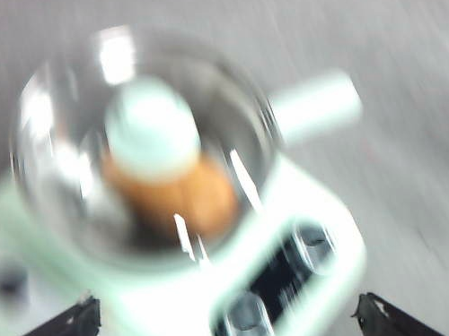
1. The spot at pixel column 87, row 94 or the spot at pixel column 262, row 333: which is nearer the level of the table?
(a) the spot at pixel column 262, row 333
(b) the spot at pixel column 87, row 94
a
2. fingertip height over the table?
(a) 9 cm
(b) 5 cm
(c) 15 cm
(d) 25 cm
d
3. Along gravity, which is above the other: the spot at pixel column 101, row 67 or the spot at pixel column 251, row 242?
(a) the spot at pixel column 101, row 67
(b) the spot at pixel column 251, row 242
a
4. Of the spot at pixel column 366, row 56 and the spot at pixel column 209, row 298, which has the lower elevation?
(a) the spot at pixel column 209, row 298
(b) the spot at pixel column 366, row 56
b
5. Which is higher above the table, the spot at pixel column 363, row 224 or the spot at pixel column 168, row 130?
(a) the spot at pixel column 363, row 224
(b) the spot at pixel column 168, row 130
b
